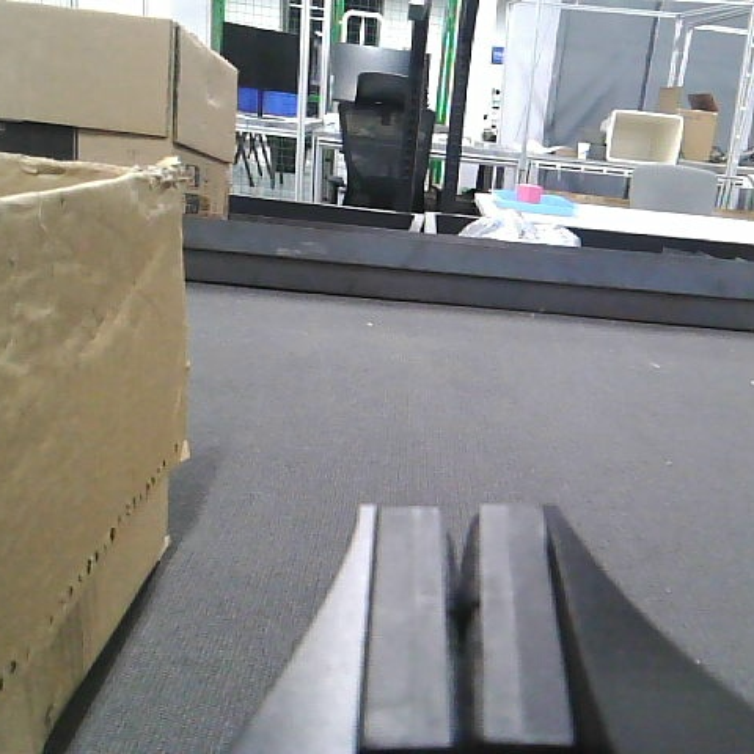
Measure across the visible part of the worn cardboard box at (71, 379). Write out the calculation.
Actual size ≈ 22.4 cm
Edges: (71, 164), (71, 691)
Size in pixels = 691 - 164 = 527 px
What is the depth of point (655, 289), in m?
0.99
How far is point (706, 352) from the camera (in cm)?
86.8
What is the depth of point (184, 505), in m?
0.46
